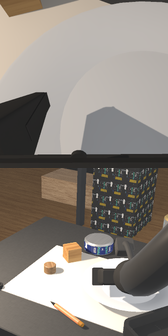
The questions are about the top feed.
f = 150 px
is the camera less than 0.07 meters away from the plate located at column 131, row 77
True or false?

False

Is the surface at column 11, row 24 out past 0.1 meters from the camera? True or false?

True

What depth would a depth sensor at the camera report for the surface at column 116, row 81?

~0.128 meters

